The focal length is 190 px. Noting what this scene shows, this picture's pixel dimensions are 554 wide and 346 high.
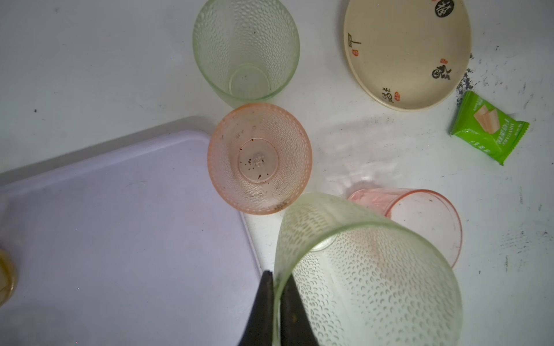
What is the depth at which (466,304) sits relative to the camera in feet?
0.816

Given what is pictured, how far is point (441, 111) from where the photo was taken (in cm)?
23.8

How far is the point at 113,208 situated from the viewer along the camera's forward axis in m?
0.195

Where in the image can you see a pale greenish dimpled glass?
[366, 270]

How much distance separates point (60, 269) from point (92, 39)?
0.214 m

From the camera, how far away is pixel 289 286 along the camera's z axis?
0.263 feet

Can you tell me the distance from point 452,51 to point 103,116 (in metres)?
0.389

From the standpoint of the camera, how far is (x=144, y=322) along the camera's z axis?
201 millimetres

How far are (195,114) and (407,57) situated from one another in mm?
249

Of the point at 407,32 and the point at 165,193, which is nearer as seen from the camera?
the point at 165,193

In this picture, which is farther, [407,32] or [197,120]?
[407,32]

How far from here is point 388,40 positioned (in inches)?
8.83

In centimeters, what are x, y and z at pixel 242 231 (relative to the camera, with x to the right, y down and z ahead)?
(-3.6, 6.4, 21.0)

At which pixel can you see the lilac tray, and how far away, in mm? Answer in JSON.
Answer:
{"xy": [120, 224], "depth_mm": 196}

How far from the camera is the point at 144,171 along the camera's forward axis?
0.197 metres

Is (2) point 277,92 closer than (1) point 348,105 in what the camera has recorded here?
Yes

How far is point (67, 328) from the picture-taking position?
192 mm

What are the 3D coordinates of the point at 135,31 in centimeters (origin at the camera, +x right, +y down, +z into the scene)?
(-14.3, -13.0, 19.7)

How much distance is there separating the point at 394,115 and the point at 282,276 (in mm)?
227

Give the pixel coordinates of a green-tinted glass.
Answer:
(245, 50)

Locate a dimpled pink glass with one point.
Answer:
(259, 159)
